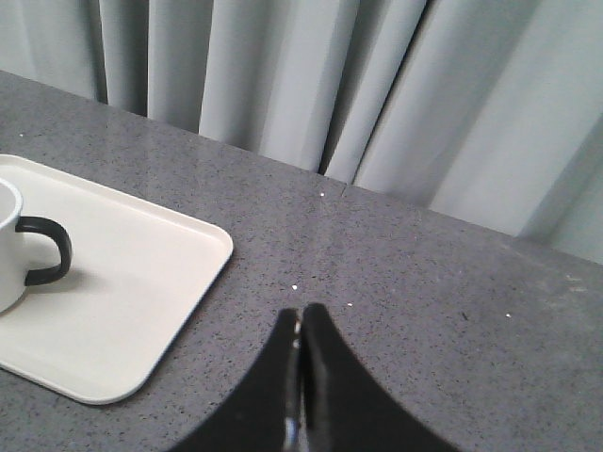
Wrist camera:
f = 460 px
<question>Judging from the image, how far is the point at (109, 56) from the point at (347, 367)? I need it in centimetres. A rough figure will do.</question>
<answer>69 centimetres.</answer>
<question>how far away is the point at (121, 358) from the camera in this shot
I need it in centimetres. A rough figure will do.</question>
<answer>36 centimetres.</answer>
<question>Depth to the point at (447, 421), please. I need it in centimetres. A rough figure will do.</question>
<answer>38 centimetres.</answer>
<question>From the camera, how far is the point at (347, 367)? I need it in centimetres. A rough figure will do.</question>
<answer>8 centimetres.</answer>
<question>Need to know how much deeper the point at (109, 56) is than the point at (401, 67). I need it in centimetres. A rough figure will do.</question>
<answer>9 centimetres.</answer>
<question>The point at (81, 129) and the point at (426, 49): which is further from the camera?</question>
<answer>The point at (81, 129).</answer>
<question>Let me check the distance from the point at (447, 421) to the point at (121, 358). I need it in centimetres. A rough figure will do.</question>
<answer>27 centimetres.</answer>
